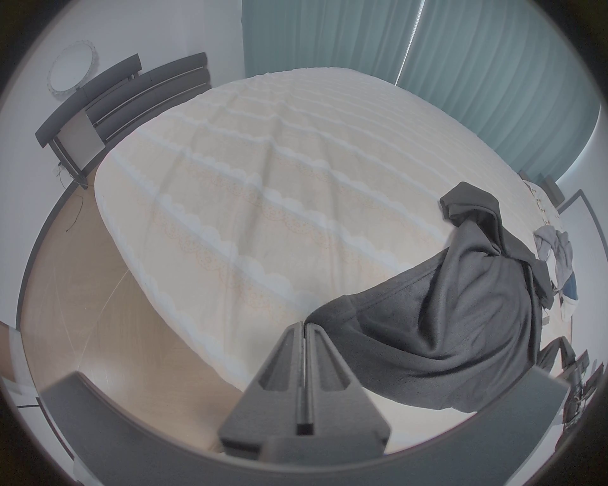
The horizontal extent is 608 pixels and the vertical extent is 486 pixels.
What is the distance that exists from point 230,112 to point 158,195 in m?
0.22

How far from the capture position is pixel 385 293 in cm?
12.9

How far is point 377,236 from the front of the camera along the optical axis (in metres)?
0.16

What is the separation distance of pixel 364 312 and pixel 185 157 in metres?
0.28

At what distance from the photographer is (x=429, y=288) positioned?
0.14 metres

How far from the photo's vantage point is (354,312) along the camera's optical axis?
12.0 centimetres

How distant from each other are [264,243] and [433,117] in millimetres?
814

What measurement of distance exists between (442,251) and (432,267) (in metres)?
0.04

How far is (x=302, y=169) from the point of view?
0.635 ft

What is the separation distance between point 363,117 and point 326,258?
0.35 metres

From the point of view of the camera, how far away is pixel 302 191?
17.8cm

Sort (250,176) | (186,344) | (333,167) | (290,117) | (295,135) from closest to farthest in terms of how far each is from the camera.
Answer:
(186,344) < (250,176) < (333,167) < (295,135) < (290,117)

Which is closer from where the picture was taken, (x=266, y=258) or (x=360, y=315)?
(x=360, y=315)

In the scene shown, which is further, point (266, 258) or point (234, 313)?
point (266, 258)

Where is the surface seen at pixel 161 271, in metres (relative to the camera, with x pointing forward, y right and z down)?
(0.125, -0.134, 0.026)

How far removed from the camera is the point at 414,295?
0.13m

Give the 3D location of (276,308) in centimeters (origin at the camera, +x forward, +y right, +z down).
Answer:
(12.5, -2.1, 5.2)

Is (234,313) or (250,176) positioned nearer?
(234,313)

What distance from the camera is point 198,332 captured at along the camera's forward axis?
4.40 inches

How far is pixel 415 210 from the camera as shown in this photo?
0.19 meters

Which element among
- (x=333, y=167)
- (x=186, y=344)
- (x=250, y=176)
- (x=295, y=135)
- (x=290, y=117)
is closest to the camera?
(x=186, y=344)

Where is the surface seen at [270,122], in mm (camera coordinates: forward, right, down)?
(237, -56, -203)

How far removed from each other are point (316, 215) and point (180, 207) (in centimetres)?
15.0
